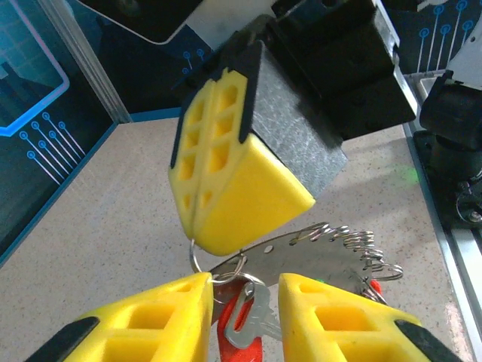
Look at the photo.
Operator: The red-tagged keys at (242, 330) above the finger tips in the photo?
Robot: no
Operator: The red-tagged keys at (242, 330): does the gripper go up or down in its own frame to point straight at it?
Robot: down
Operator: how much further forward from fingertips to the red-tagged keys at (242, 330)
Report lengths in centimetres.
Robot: 1cm
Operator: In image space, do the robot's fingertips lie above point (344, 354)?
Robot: yes
